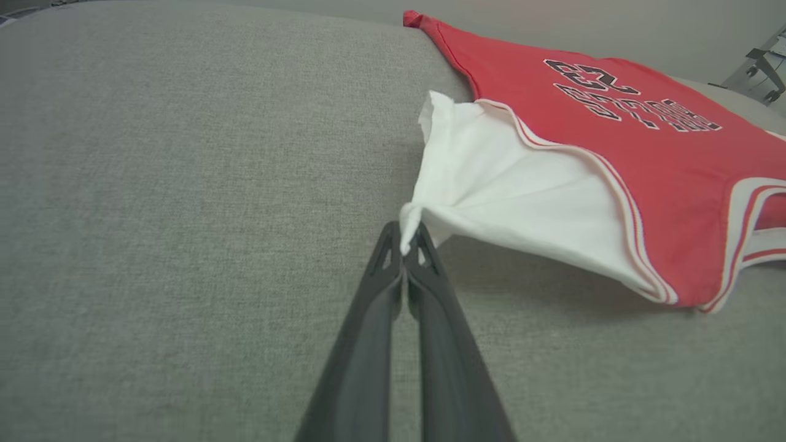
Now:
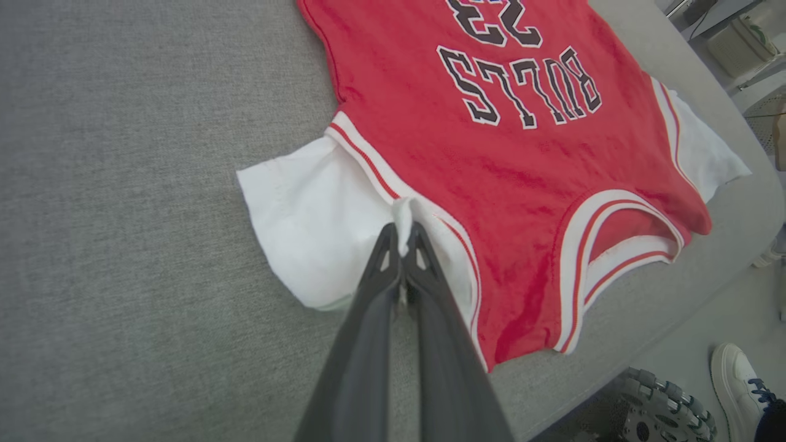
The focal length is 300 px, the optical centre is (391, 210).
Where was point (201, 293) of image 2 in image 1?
[411, 373]
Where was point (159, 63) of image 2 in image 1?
[383, 157]
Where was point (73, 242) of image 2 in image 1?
[310, 299]
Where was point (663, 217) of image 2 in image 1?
out of view
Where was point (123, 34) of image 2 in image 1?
[357, 132]
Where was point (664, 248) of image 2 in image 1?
out of view
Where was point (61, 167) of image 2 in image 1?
[307, 231]
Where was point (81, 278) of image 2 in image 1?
[312, 335]
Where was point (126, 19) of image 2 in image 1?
[358, 122]
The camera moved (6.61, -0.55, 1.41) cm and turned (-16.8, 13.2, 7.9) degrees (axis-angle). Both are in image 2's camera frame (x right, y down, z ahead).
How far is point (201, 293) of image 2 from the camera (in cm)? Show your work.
In image 1: (411, 373)
Lens distortion: small
Corrected for the turn = (411, 373) rotated by (16.8, -13.2, -7.9) degrees = (357, 273)
Shift in x = 357 - 201 = 156 px
Pixels from centre = 357 - 391 = -34 px
Depth = (focal length * move right - pixels from centre * move ahead) / shift = (300 * 6.61 - (-34) * 1.41) / 156 = (1983 - (-47.94)) / 156 = 2030.94 / 156 = 13.0 cm
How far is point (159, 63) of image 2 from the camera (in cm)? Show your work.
In image 1: (383, 157)
Lens distortion: small
Corrected for the turn = (383, 157) rotated by (16.8, -13.2, -7.9) degrees = (292, 61)
Shift in x = 292 - 159 = 133 px
Pixels from centre = 292 - 391 = -99 px
Depth = (focal length * move right - pixels from centre * move ahead) / shift = (300 * 6.61 - (-99) * 1.41) / 133 = (1983 - (-139.59)) / 133 = 2122.59 / 133 = 16.0 cm
